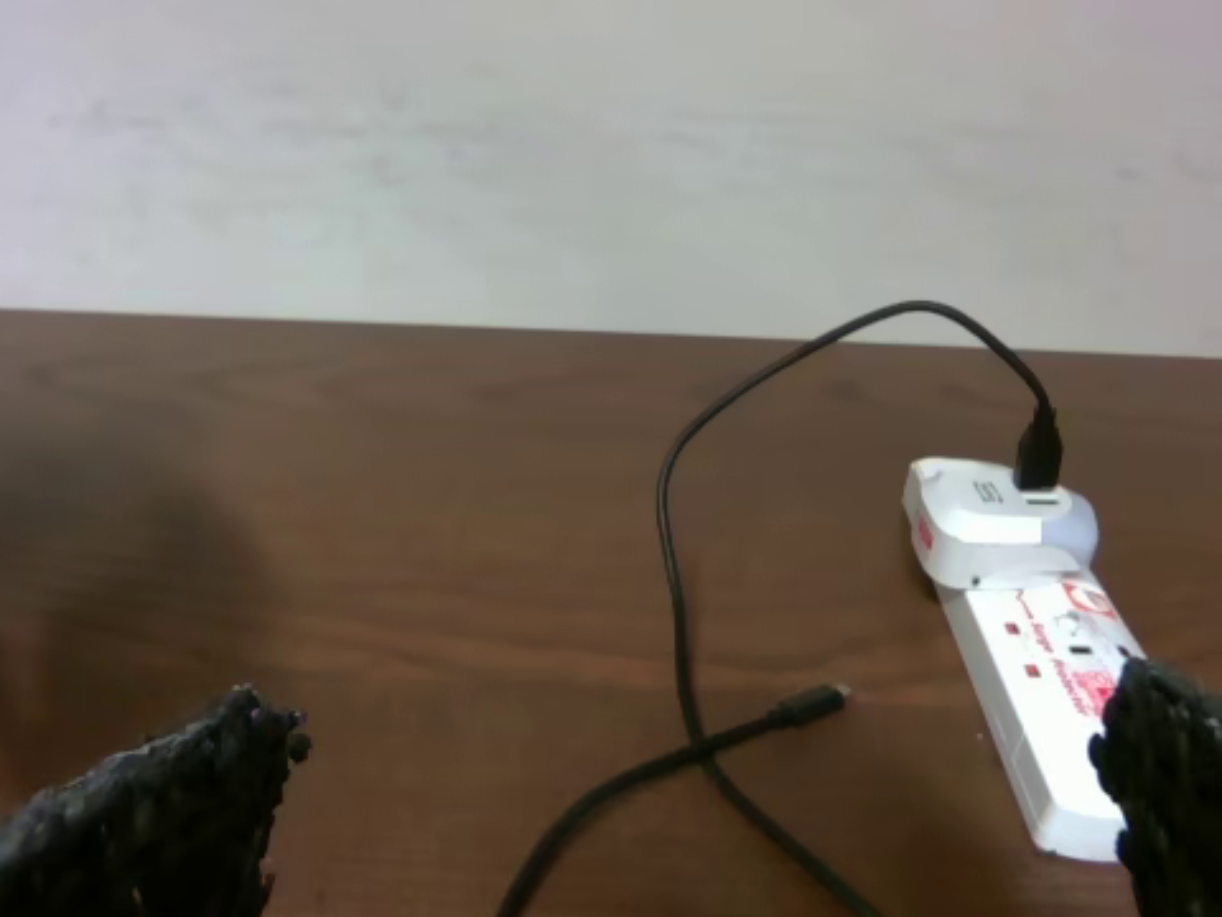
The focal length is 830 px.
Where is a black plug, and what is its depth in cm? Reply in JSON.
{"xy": [1039, 454], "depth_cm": 33.6}
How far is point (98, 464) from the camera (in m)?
0.44
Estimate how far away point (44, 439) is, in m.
0.47
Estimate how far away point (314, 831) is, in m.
0.26
